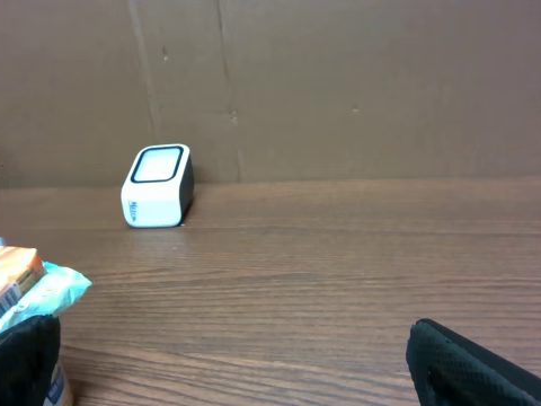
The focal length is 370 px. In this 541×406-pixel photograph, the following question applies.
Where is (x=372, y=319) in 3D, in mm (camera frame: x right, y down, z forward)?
(92, 106, 342)

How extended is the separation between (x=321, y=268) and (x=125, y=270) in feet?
0.775

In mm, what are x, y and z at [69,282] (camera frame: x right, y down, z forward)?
(-142, 56, 244)

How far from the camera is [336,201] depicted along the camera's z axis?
1.833ft

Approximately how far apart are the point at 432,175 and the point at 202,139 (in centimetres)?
38.1

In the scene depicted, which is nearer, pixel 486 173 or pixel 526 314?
pixel 526 314

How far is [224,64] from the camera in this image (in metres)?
0.570

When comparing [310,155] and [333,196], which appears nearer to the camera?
[333,196]

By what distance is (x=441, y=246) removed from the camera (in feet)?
1.430

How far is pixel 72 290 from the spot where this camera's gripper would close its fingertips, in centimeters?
19.9

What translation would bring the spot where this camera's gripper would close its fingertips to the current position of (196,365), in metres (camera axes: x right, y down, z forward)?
(-0.053, 0.104, 0.211)

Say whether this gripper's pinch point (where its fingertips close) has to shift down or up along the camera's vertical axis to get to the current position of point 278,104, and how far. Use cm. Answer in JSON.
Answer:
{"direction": "up", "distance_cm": 19.2}

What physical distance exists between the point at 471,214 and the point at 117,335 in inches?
17.55

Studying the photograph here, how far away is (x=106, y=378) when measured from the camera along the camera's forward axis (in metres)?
0.298

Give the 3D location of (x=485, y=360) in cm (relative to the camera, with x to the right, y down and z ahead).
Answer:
(4.0, 3.0, 7.3)

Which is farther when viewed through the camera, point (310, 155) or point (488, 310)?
point (310, 155)

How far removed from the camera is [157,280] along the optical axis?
0.414 meters

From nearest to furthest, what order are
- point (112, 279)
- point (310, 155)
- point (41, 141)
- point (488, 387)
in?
point (488, 387) → point (112, 279) → point (310, 155) → point (41, 141)

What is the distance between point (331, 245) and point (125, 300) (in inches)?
9.75

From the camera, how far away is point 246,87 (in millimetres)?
581

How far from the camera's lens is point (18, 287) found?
21.8cm

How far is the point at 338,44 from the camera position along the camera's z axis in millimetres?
538

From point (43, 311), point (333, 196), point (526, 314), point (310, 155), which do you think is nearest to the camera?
point (43, 311)

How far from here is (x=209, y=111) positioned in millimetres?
606

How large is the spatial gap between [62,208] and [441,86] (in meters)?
0.645

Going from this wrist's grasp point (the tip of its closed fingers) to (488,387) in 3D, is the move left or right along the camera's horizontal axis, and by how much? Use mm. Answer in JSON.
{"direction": "right", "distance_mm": 49}

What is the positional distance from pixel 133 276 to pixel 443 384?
0.398 meters
